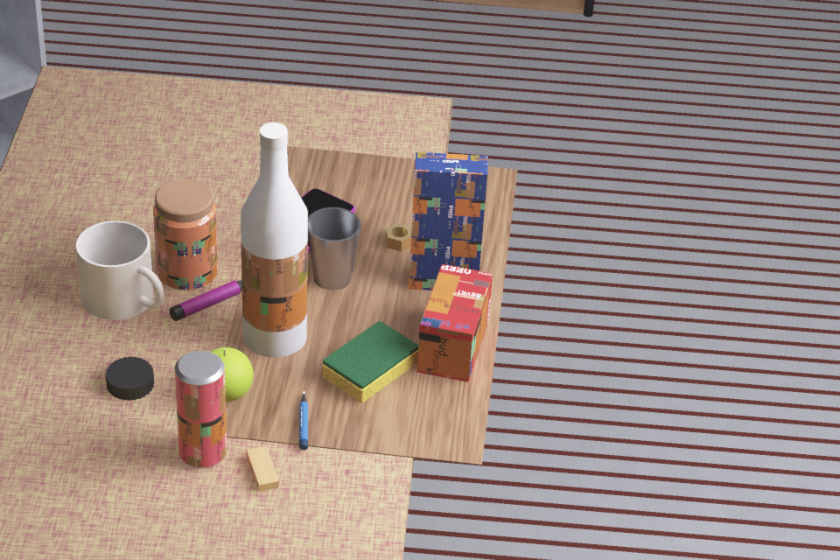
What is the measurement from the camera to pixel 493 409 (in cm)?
320.3

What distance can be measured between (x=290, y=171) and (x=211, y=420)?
0.55m

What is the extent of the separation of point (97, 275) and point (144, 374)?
0.465 ft

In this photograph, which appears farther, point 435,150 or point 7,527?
point 435,150

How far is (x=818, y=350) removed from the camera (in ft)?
10.99

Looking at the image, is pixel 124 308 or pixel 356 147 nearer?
pixel 124 308

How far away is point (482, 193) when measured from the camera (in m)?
2.27

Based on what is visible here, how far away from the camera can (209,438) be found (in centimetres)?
209.5

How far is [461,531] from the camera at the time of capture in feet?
9.81

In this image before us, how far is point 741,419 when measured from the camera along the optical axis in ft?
10.53

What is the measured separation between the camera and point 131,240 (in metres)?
2.33

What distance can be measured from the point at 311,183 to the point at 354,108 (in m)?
0.18

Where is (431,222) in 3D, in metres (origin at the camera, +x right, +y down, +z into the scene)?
(0.014, -0.068, 2.302)

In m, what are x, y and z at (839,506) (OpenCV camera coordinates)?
(0.668, 0.360, 3.068)

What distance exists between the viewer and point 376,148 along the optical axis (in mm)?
2595

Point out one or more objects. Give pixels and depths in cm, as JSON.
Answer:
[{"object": "block", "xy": [262, 469], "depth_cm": 211.3}, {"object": "cap", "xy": [129, 378], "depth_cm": 220.5}]

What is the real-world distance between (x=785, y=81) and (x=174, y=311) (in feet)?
6.69

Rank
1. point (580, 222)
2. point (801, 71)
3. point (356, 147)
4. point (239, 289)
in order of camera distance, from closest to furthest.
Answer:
point (239, 289), point (356, 147), point (580, 222), point (801, 71)
